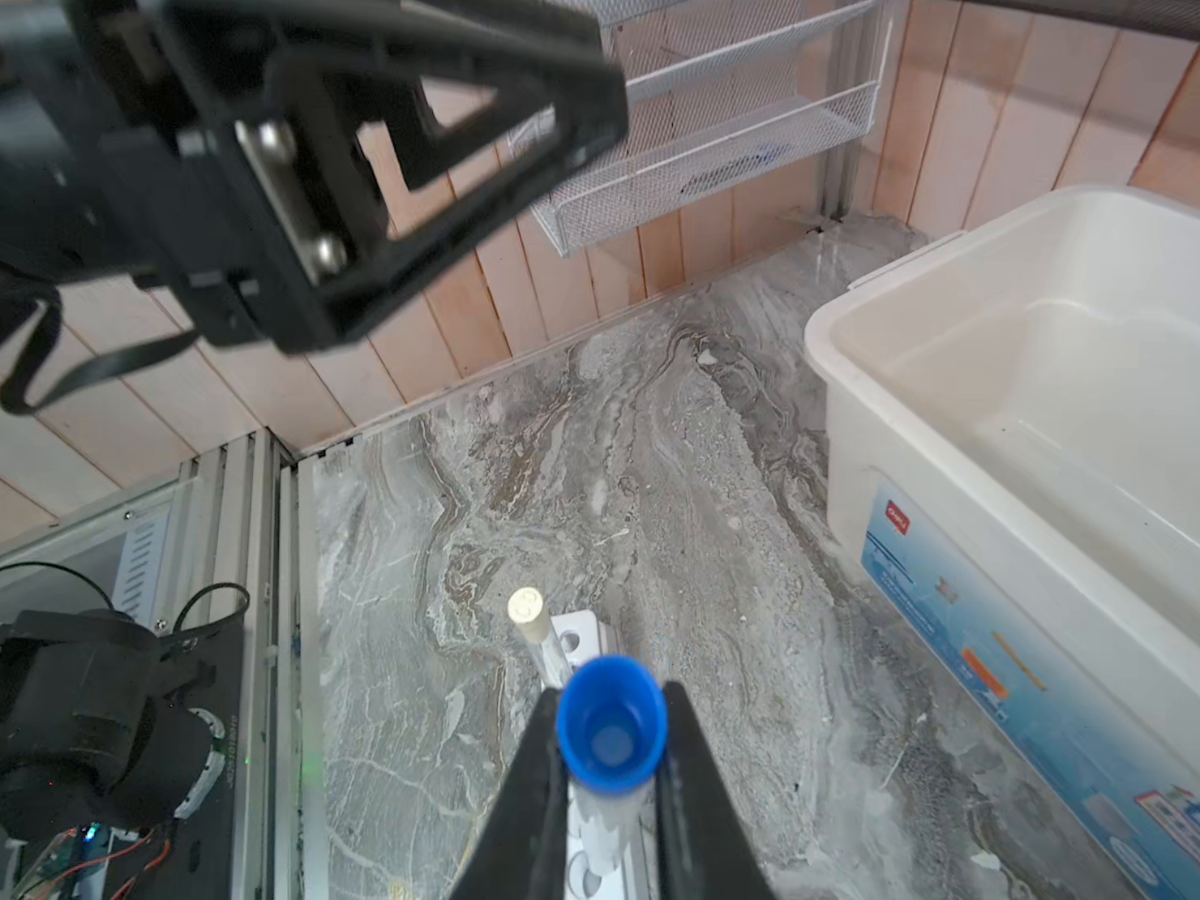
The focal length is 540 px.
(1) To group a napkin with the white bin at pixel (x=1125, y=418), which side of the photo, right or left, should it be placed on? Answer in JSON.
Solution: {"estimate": "right"}
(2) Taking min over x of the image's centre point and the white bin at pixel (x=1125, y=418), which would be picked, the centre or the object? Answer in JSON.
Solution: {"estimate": "the centre"}
